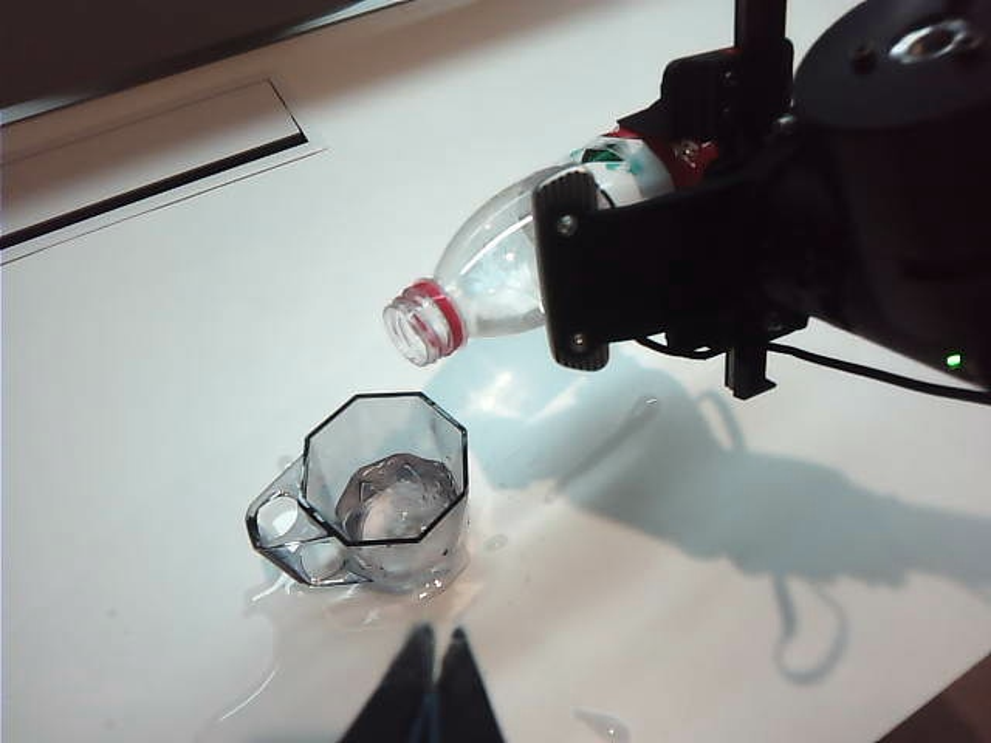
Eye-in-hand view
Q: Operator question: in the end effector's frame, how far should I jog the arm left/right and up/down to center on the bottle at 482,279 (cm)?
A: It's 0.3 centimeters to the left and 2.1 centimeters down.
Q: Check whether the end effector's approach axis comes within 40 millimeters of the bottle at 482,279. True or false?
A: True
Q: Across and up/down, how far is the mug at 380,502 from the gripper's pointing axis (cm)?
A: Aligning the claw with the mug at 380,502 in the tool frame takes 6.9 centimeters to the left and 18.6 centimeters down.
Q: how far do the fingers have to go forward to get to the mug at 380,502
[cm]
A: 25.8 centimeters.
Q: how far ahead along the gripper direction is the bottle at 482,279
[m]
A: 0.193 meters in the pointing direction.
